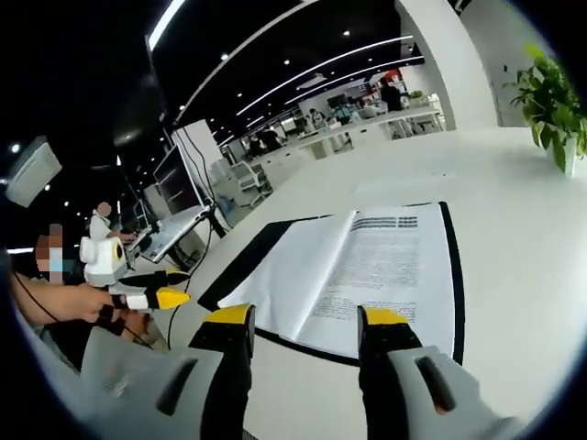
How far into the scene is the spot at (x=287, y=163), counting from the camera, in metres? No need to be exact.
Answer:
Approximately 2.65m.
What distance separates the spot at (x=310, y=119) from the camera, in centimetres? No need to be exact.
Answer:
It's 520cm away.
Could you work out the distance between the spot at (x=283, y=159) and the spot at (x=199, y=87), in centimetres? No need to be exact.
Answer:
Around 227cm, point to point.
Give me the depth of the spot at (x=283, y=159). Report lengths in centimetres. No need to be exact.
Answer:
Around 265cm.
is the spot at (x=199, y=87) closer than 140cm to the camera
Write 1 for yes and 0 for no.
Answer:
0
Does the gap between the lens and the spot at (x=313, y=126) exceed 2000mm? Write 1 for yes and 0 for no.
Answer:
1
